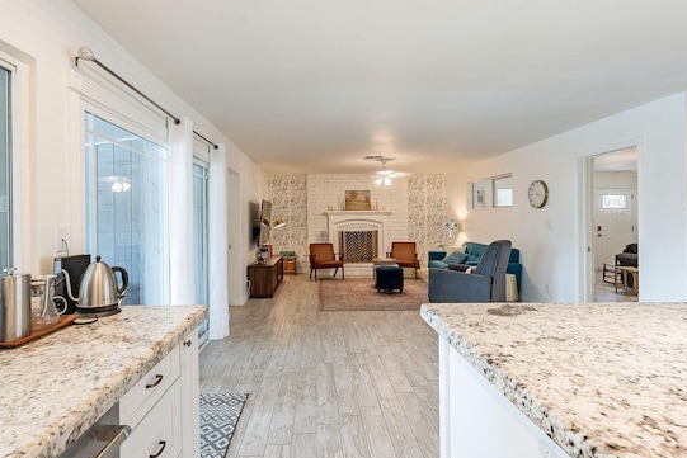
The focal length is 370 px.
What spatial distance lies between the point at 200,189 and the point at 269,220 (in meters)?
3.59

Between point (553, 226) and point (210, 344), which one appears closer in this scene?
point (210, 344)

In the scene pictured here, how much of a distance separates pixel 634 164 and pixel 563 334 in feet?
26.4

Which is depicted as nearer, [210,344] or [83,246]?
[83,246]

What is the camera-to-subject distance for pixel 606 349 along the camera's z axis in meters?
1.10

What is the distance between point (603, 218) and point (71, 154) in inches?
397

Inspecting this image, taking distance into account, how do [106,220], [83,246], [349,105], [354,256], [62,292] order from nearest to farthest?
[62,292] < [83,246] < [106,220] < [349,105] < [354,256]

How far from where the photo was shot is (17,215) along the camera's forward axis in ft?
4.75

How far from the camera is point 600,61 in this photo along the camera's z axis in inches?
104

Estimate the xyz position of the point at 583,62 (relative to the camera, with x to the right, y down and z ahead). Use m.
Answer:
(1.65, -1.15, 2.64)

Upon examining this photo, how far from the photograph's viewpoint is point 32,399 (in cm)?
80

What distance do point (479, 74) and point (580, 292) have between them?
10.9 feet

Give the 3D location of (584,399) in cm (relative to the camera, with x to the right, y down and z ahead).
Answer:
(50, 36, 80)

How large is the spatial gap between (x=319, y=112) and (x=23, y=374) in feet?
10.3

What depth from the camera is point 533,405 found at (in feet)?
2.63

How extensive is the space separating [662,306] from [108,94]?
9.72 ft

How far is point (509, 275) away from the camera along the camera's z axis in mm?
5684

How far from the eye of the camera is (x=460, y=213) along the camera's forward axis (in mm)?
8209

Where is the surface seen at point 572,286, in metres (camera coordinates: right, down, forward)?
(2.88, 0.72, 4.82)

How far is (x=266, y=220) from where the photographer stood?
6.94 m

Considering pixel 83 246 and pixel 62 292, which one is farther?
pixel 83 246

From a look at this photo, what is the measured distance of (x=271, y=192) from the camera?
873 cm

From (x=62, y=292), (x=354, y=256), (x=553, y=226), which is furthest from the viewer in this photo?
(x=354, y=256)
